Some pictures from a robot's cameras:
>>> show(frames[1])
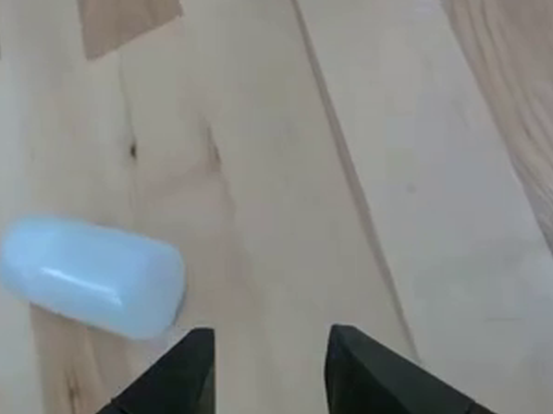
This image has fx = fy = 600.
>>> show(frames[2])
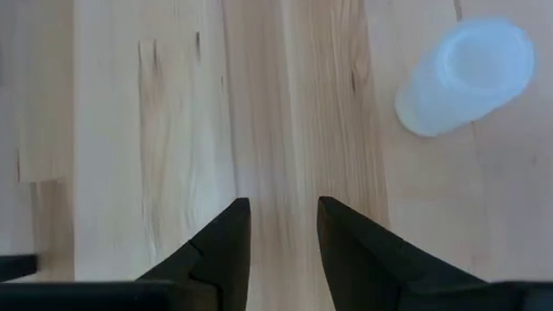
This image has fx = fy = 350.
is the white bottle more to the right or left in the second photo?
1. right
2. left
1
